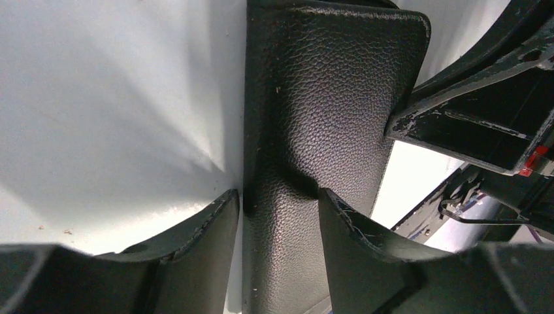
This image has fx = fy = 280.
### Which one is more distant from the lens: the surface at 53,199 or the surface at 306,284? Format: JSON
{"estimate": "surface at 306,284"}

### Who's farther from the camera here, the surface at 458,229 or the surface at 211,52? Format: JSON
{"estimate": "surface at 458,229"}

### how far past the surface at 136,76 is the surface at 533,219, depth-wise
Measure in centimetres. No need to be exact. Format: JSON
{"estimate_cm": 25}

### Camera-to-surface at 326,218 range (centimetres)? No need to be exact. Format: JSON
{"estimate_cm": 11}

